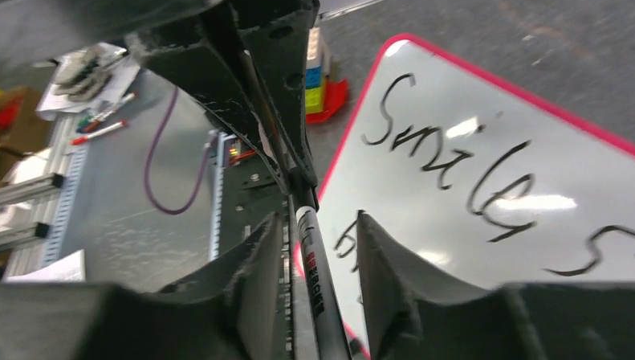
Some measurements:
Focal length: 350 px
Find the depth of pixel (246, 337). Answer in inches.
approximately 3.1 in
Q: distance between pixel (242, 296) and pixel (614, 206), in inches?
approximately 9.3 in
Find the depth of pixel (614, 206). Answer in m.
approximately 0.205 m
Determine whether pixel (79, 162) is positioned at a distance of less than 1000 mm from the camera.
yes
